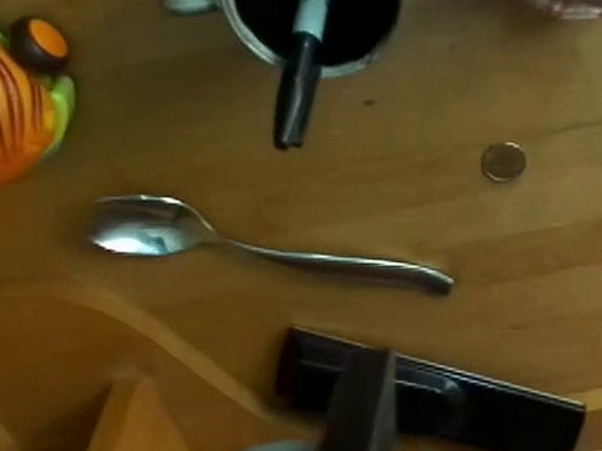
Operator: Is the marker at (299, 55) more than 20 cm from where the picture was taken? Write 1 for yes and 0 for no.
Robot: 1
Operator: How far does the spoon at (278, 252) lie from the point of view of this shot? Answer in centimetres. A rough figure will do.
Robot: 56 cm
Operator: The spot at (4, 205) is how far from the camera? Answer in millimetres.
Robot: 569 mm
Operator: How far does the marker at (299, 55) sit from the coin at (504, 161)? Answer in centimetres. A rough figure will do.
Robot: 17 cm
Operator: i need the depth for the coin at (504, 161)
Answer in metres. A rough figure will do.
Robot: 0.52 m
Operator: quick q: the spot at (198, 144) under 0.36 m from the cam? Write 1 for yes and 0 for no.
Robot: 0
